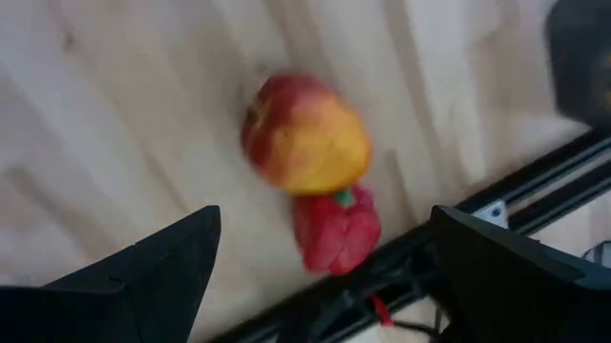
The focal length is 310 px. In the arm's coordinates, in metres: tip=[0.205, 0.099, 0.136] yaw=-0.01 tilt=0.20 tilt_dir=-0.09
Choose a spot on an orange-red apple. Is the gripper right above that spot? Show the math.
Orange-red apple: at (305, 135)
Where the gripper would land: (294, 155)
Error right in the picture ~ 0.007 m
Error up in the picture ~ 0.011 m
Picture right, in the arm's axes = (cos(yaw), sin(yaw)) = (cos(-0.01), sin(-0.01)) = (1.000, -0.010)
Picture up, in the arm's axes = (-sin(yaw), cos(yaw)) = (0.010, 1.000)
Move = error right * picture right + error up * picture up = 0.007 * (1.000, -0.010) + 0.011 * (0.010, 1.000) = (0.007, 0.011) m
New position = tip + move = (0.205, 0.099) + (0.007, 0.011) = (0.212, 0.110) m
Length of the move = sqrt(0.007**2 + 0.011**2) = 0.013 m
Lined up (within 0.02 m)? 0.013 < 0.02, so yes
